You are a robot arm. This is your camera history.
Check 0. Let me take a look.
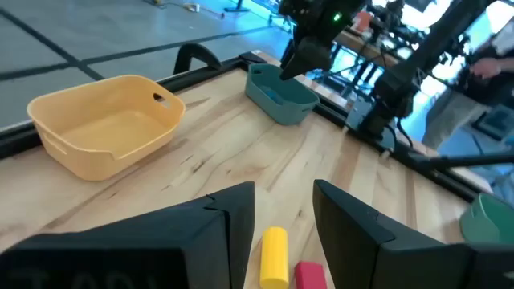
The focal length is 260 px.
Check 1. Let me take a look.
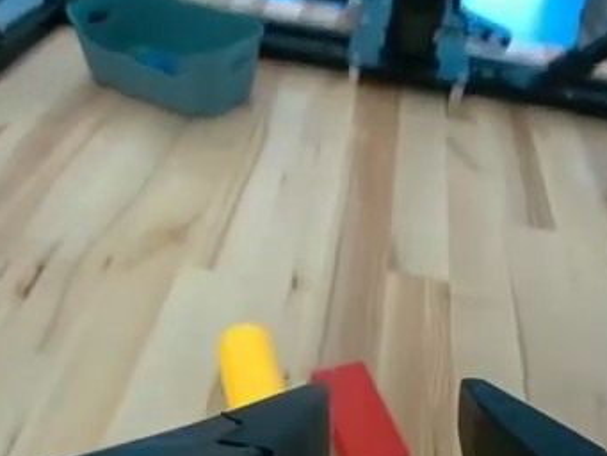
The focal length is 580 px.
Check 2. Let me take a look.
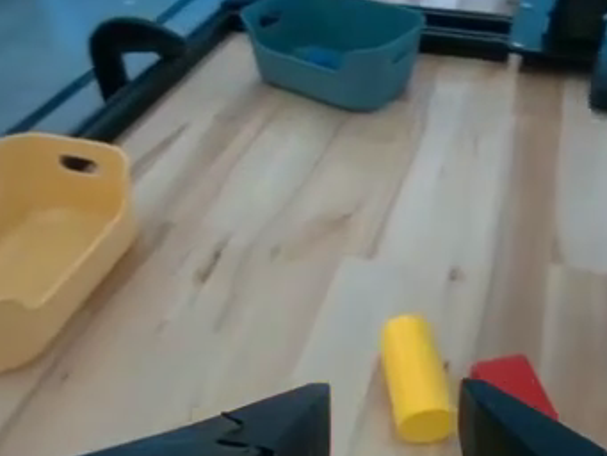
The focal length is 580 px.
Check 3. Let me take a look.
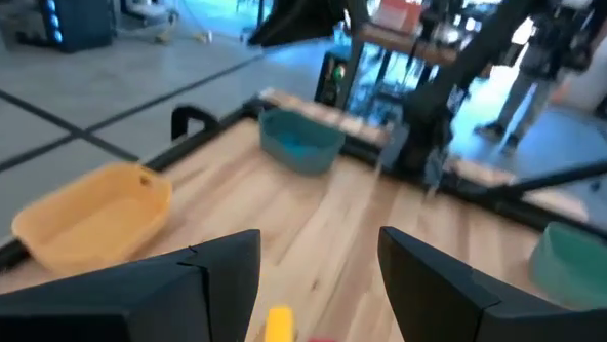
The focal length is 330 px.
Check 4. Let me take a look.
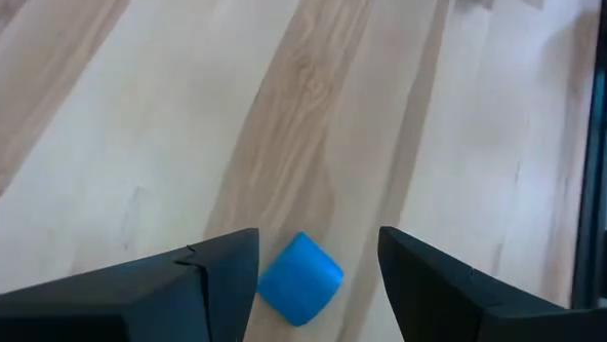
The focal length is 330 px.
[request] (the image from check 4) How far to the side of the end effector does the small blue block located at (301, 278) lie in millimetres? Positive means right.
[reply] -4
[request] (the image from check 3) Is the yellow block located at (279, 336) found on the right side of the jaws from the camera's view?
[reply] no
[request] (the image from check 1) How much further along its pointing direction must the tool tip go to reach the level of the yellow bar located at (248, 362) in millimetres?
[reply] 166
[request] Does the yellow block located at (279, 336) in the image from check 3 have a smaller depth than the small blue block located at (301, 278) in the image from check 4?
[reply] no
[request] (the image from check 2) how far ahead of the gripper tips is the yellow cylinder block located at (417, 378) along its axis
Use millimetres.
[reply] 155
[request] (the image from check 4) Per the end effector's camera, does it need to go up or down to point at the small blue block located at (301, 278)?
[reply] down
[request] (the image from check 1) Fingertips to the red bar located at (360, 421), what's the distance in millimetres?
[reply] 183
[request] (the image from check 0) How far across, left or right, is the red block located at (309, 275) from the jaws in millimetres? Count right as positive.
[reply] +44
